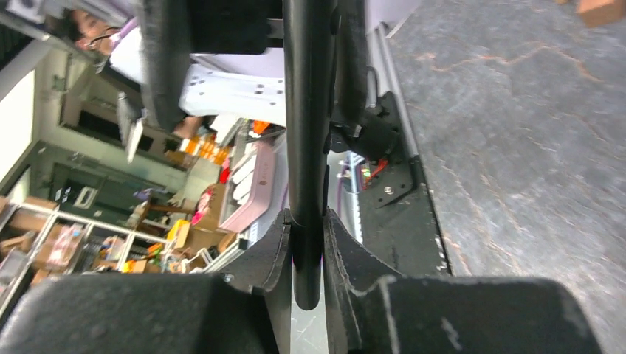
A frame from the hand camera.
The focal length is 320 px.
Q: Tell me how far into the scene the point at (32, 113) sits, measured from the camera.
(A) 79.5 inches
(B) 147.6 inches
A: B
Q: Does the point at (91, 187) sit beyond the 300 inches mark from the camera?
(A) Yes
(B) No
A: B
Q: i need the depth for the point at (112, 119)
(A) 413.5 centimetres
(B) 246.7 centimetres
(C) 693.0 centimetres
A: A
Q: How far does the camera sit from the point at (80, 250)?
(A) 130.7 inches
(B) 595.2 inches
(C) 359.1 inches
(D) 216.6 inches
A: A
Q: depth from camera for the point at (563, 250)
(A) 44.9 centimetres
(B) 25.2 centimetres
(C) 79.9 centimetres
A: B
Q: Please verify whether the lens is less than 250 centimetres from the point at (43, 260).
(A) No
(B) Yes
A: A
